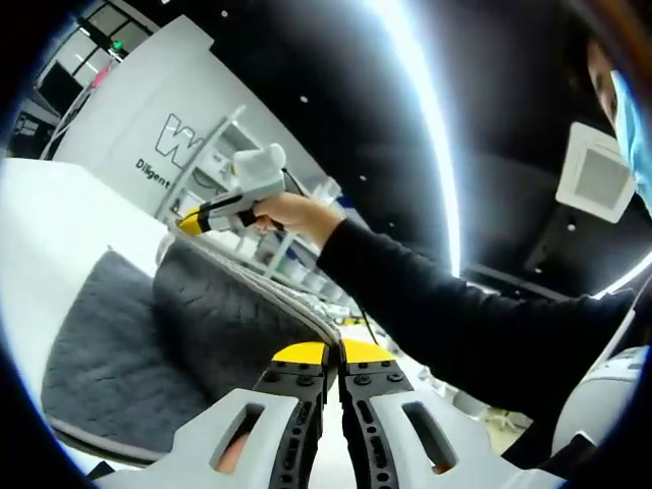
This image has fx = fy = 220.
Input: Looking at this photo, what's the depth of the spot at pixel (306, 90)?
Output: The spot at pixel (306, 90) sits about 7.6 feet away.
Input: Could you figure out which of the spot at pixel (313, 165) and the spot at pixel (320, 74) is farther away?
Output: Farther: the spot at pixel (313, 165)
Input: nearer the camera? the spot at pixel (415, 192) or the spot at pixel (412, 132)
Output: The closer one is the spot at pixel (412, 132).
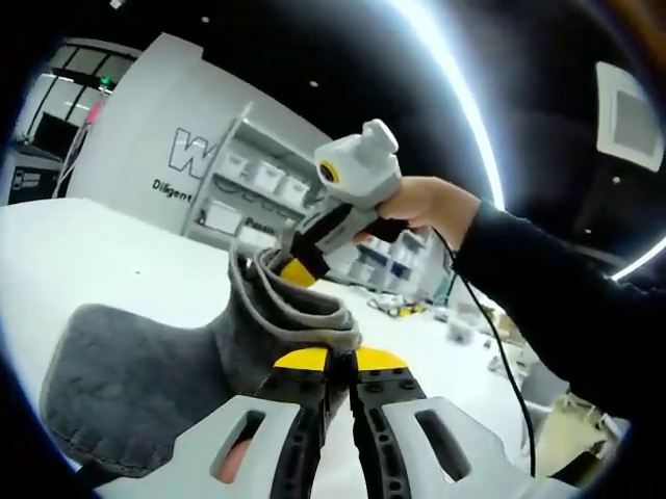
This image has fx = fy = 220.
Input: Looking at this photo, what's the depth of the spot at pixel (471, 107)?
Output: The spot at pixel (471, 107) sits about 4.5 feet away.
Input: Could you figure out which of the spot at pixel (490, 177) and the spot at pixel (363, 297) is farther away?
Output: Farther: the spot at pixel (490, 177)
Input: nearer the camera? the spot at pixel (174, 101) or the spot at pixel (437, 271)
Output: The closer one is the spot at pixel (174, 101).
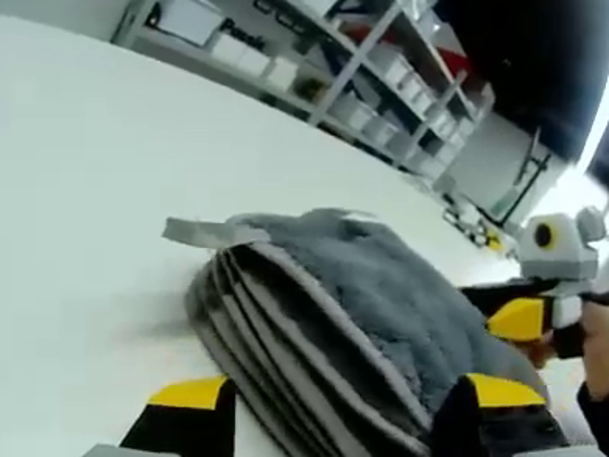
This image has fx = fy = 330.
Input: Looking at this photo, what's the depth of the spot at pixel (570, 119)?
Output: The spot at pixel (570, 119) sits about 10.9 feet away.
Input: Could you figure out which of the spot at pixel (559, 108) and the spot at pixel (312, 334) is farther away?
Output: Farther: the spot at pixel (559, 108)
Input: nearer the camera? the spot at pixel (153, 367) or the spot at pixel (558, 167)
Output: The closer one is the spot at pixel (153, 367).
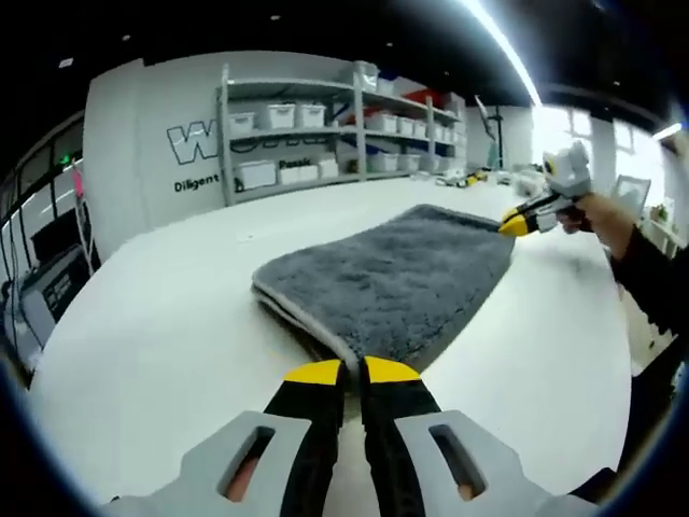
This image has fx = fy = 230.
Input: Looking at this photo, what's the depth of the spot at pixel (410, 192)?
Output: The spot at pixel (410, 192) sits about 2.8 feet away.
Input: Could you figure out which of the spot at pixel (346, 373) and the spot at pixel (491, 352) is farther away?
Output: Farther: the spot at pixel (491, 352)
Input: nearer the camera? the spot at pixel (282, 281) or the spot at pixel (391, 323)
Output: The closer one is the spot at pixel (391, 323).
